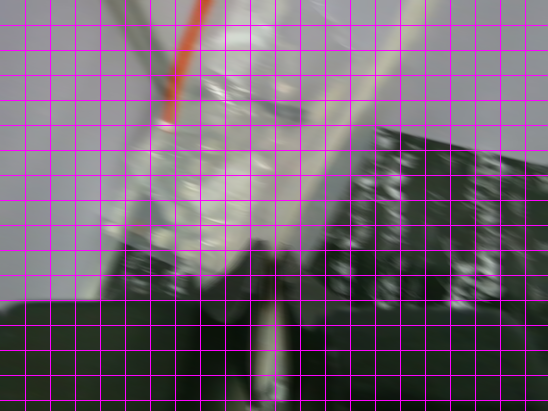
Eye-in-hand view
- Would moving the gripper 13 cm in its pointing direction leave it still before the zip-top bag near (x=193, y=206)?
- Yes.
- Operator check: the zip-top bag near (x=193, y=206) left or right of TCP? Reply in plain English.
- The lateral correction needed for the zip-top bag near (x=193, y=206) is to the left.
